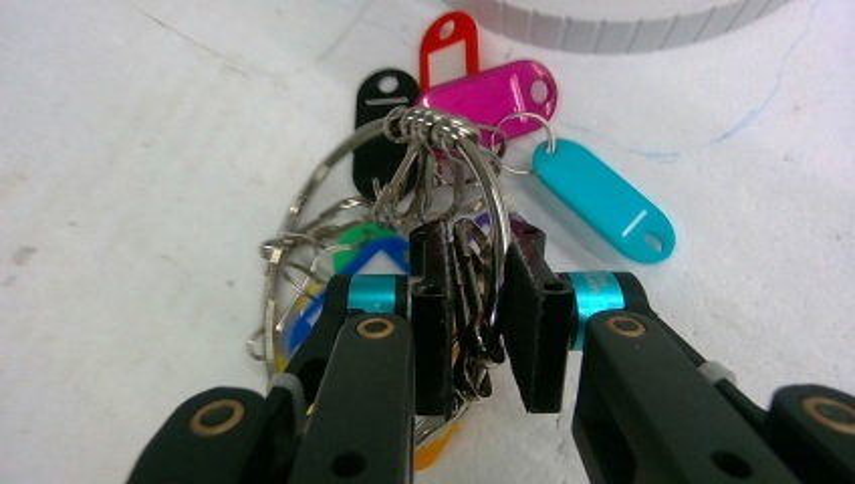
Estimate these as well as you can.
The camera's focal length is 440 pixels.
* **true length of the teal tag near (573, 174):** 4.7 cm
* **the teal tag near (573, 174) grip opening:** 1.6 cm
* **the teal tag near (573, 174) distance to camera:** 12.8 cm
